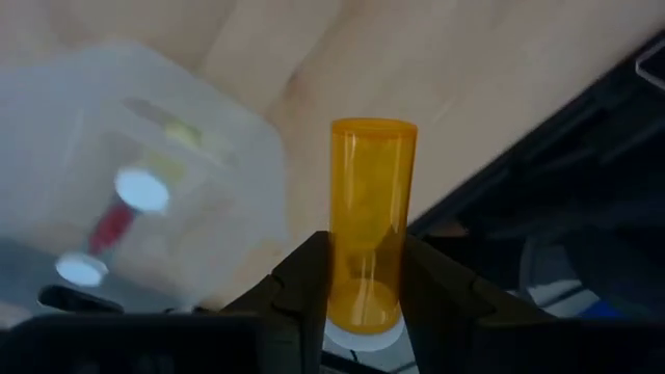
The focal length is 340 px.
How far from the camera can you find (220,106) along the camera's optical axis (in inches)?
8.47

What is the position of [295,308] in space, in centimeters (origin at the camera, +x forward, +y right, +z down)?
(6.0, -0.7, 2.1)

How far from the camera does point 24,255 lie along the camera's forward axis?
30.2 cm

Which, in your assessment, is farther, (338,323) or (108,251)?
(108,251)

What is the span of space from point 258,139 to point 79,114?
0.115 m

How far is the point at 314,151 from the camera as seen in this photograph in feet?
0.784

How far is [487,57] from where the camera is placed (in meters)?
0.198

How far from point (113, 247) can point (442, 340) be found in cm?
32.2

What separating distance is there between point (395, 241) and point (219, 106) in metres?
0.169

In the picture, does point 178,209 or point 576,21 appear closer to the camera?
point 576,21

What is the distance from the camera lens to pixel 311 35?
7.41 inches

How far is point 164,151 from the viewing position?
236mm

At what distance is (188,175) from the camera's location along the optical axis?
250mm

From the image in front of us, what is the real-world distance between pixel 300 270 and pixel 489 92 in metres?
0.191

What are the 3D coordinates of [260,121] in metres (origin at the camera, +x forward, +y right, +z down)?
(0.222, -0.049, -0.046)

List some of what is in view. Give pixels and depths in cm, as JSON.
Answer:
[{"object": "orange medicine bottle", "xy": [371, 208], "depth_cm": 8.5}]

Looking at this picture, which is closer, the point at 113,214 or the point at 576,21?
the point at 576,21

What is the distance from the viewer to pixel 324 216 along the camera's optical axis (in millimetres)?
282
